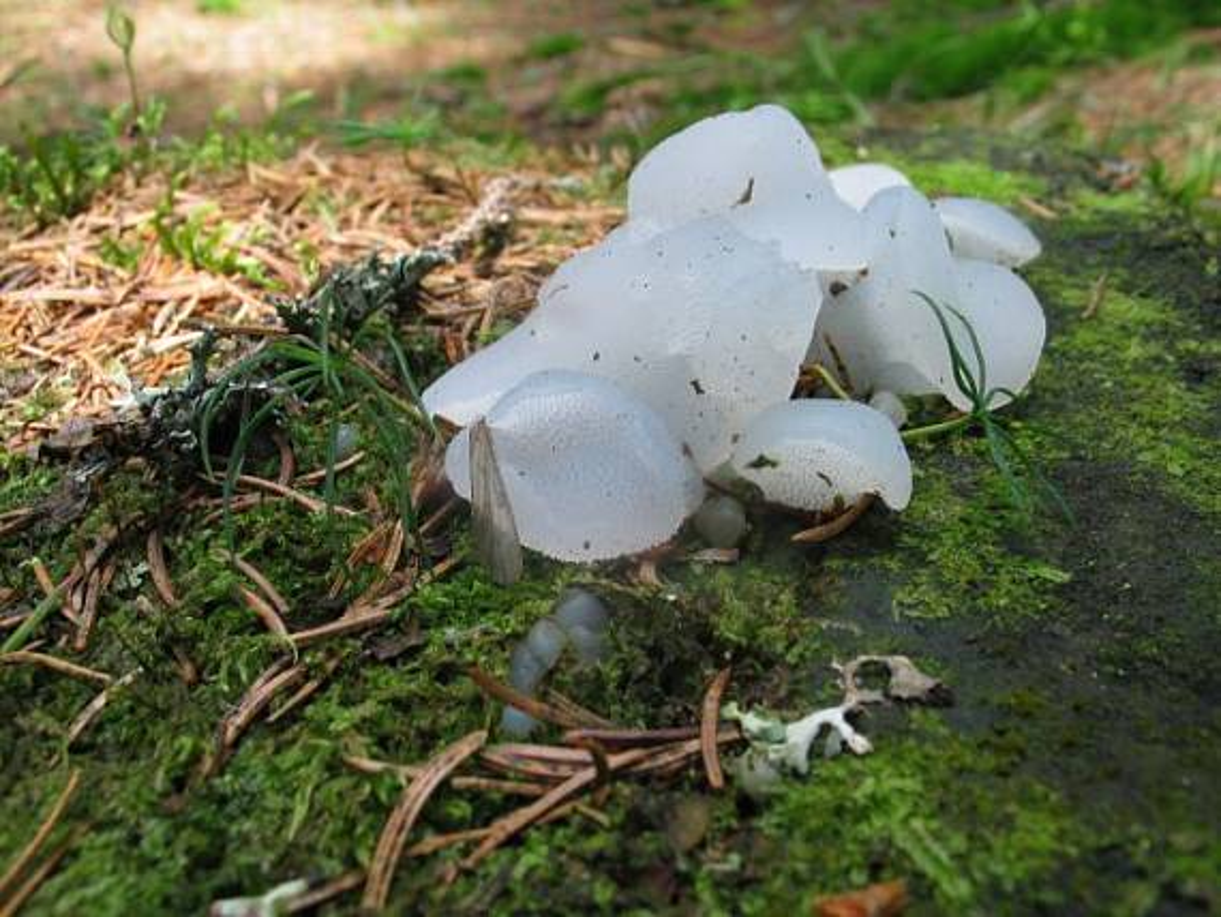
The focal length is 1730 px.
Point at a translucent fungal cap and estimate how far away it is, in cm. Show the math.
Location: (660, 333)
Opposite edges: (425, 393), (815, 311)
Span in pixels = sqrt((815 - 425)^2 + (393 - 311)^2) = 399 px
True span ≈ 3.5 cm
Distance = focal length * true span / span in pixels = 1730 * 3.5 / 399 = 15.2 cm
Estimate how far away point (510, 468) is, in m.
0.14
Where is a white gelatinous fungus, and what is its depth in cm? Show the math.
Location: (737, 346)
Opposite edges: (446, 470), (1024, 226)
Span in pixels = sqrt((1024 - 446)^2 + (470 - 226)^2) = 627 px
True span ≈ 5.5 cm
Distance = focal length * true span / span in pixels = 1730 * 5.5 / 627 = 15.2 cm
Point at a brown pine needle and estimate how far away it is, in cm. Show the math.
Location: (549, 804)
Opposite edges: (463, 860), (647, 748)
Span in pixels = sqrt((647 - 463)^2 + (860 - 748)^2) = 215 px
True span ≈ 1.6 cm
Distance = focal length * true span / span in pixels = 1730 * 1.6 / 215 = 12.9 cm
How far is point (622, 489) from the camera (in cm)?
14.3
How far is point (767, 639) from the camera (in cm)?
14.0
